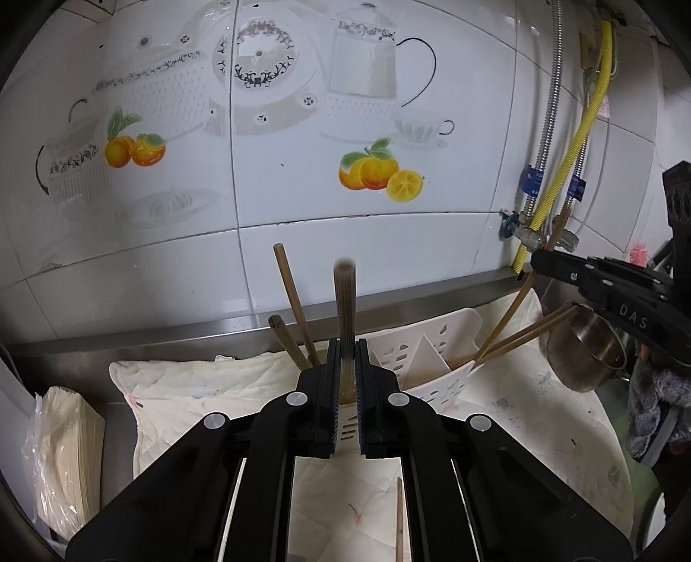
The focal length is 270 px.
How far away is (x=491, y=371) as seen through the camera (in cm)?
37.7

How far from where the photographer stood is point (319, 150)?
0.223 m

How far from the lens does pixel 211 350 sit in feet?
0.887

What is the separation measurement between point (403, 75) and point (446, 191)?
0.149m

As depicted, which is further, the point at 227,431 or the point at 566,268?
the point at 566,268

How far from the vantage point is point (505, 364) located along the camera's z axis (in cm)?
38.7

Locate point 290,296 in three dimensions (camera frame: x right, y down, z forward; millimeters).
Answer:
(-44, 13, 197)

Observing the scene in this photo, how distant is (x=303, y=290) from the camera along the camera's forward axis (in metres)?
0.309

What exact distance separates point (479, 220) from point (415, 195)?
0.128m

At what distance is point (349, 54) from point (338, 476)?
0.432m

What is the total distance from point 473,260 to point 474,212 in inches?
3.50

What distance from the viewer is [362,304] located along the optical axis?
334mm

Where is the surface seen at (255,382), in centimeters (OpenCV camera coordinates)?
(-11.4, 12.6, 29.5)

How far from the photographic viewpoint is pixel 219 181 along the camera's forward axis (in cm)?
20.6

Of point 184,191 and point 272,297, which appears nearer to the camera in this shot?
point 184,191

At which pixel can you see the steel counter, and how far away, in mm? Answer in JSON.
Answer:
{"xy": [173, 333], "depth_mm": 260}

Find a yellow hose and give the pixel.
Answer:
(592, 113)

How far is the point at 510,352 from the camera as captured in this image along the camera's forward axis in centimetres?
40.9

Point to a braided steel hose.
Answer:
[553,88]

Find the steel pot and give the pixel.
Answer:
(587, 359)

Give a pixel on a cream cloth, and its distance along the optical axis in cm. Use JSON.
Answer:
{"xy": [182, 389], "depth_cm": 25.9}

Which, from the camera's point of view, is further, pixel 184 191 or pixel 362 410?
pixel 184 191

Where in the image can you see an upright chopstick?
[344,311]
